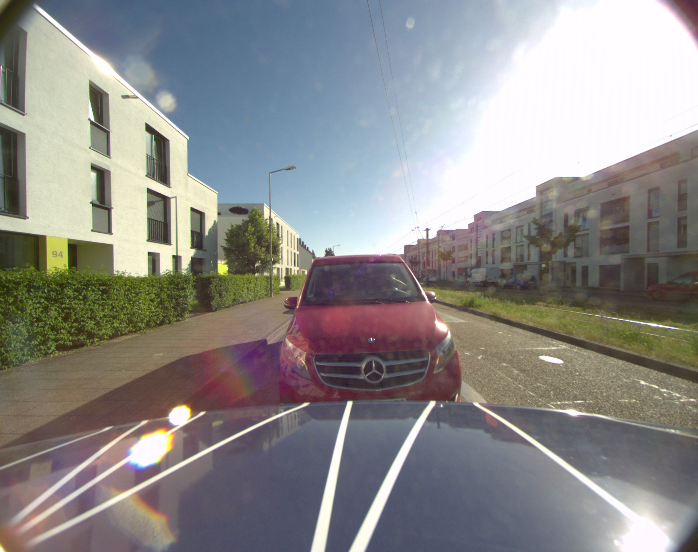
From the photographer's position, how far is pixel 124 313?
5654 mm

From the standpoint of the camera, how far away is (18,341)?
3.87 metres

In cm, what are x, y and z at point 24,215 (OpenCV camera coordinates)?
(-893, -172, 672)

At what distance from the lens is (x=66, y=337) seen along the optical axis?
4.58 metres

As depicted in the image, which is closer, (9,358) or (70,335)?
(9,358)

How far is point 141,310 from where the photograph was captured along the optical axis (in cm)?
621

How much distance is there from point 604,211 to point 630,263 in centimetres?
789

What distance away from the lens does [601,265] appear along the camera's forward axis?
80.4ft

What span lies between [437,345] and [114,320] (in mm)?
6819

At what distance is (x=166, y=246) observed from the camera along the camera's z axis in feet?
39.8

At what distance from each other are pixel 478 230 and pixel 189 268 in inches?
1924

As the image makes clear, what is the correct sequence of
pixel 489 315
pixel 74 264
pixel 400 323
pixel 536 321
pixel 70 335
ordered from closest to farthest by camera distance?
pixel 400 323
pixel 70 335
pixel 536 321
pixel 489 315
pixel 74 264

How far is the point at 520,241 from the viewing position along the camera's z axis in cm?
3595

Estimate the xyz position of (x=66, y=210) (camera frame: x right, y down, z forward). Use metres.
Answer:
(-8.93, -2.13, 7.71)

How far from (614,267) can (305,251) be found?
175ft

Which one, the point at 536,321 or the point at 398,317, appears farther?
the point at 536,321

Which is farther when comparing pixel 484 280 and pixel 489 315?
pixel 484 280

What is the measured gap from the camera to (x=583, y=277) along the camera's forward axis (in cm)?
2648

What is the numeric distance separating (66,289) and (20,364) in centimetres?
132

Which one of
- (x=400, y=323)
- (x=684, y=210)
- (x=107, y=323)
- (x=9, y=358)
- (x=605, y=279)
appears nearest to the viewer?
(x=400, y=323)

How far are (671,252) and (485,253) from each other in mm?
25632

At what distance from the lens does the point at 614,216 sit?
23356 mm

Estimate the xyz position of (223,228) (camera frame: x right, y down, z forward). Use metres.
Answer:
(-11.86, -4.68, 22.92)
